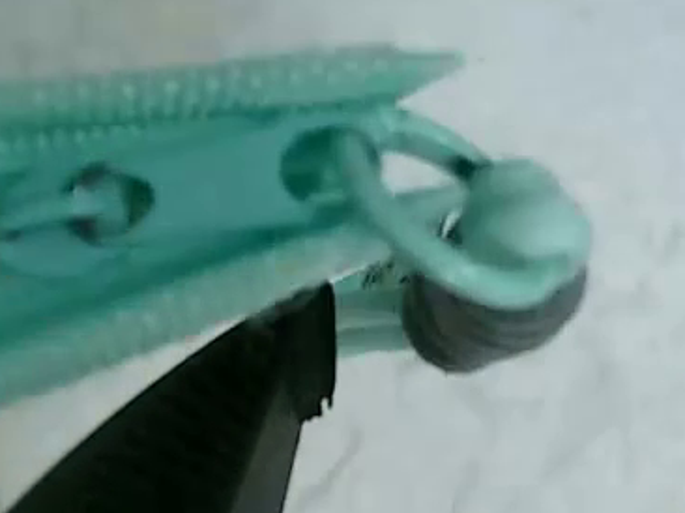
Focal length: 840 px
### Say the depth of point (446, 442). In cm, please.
27.5 centimeters

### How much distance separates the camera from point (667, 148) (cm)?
29.7 centimeters

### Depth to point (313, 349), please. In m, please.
0.130 meters

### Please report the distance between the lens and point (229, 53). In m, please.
0.282 meters

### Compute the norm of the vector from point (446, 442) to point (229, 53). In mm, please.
147 millimeters

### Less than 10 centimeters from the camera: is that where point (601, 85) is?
no

